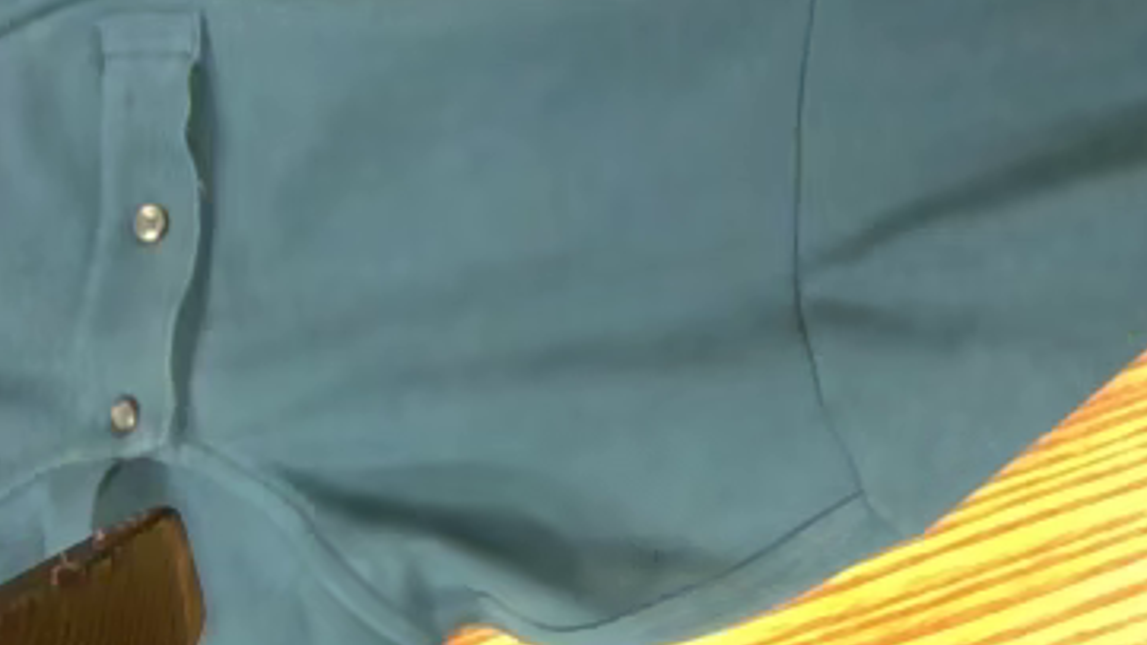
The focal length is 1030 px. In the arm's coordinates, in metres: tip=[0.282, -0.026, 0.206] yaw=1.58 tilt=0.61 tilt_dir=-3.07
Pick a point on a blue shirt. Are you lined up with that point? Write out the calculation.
Blue shirt: at (478, 144)
Spot straight below the gripper: (743, 437)
Error right in the picture ≈ -0.083 m
Error up in the picture ≈ 0.089 m
Picture right, in the arm's axes = (cos(yaw), sin(yaw)) = (cos(1.58), sin(1.58)) = (-0.009, 1.000)
Picture up, in the arm's axes = (-sin(yaw), cos(yaw)) = (-1.000, -0.009)
Move = error right * picture right + error up * picture up = -0.083 * (-0.009, 1.000) + 0.089 * (-1.000, -0.009) = (-0.088, -0.084) m
New position = tip + move = (0.282, -0.026) + (-0.088, -0.084) = (0.194, -0.110) m
Distance to move = sqrt((-0.088)^2 + (-0.084)^2) = 0.122 m
Lined up (within 0.02 m)? 0.122 >= 0.02, so no
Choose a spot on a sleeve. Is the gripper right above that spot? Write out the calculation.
Sleeve: at (1097, 74)
Spot straight below the gripper: (743, 437)
Error right in the picture ≈ 0.107 m
Error up in the picture ≈ 0.108 m
Picture right, in the arm's axes = (cos(yaw), sin(yaw)) = (cos(1.58), sin(1.58)) = (-0.009, 1.000)
Picture up, in the arm's axes = (-sin(yaw), cos(yaw)) = (-1.000, -0.009)
Move = error right * picture right + error up * picture up = 0.107 * (-0.009, 1.000) + 0.108 * (-1.000, -0.009) = (-0.109, 0.106) m
New position = tip + move = (0.282, -0.026) + (-0.109, 0.106) = (0.173, 0.080) m
Distance to move = sqrt((-0.109)^2 + 0.106^2) = 0.152 m
Lined up (within 0.02 m)? 0.152 >= 0.02, so no
